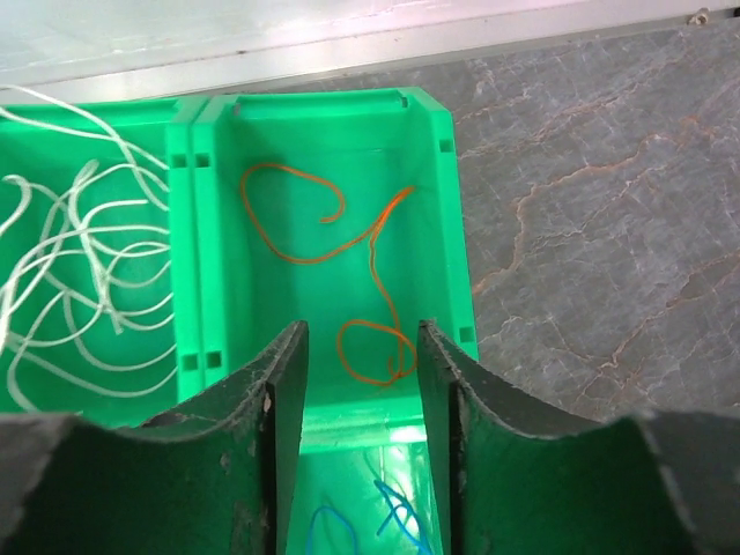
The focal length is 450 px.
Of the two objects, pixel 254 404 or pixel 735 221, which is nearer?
pixel 254 404

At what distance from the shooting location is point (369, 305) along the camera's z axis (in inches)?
11.08

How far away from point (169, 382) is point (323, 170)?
0.16 m

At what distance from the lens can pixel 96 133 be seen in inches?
9.24

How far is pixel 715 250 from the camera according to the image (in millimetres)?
312

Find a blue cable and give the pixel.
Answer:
(393, 509)

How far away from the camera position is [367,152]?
286mm

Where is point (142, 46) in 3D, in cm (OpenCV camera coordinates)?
(-14.0, -14.3, 27.7)

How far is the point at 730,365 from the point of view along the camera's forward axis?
0.31 metres

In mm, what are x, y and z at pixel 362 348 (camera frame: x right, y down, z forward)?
(-3, 43, 279)

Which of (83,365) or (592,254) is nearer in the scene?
(83,365)

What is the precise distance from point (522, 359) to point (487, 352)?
0.02 m

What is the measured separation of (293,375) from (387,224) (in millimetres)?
178

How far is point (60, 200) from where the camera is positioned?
0.865 feet

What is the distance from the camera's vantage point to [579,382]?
0.971ft

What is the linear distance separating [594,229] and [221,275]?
24.4 centimetres

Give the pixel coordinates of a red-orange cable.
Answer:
[379,224]

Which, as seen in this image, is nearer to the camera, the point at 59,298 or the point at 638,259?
the point at 59,298

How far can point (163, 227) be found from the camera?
10.68 inches
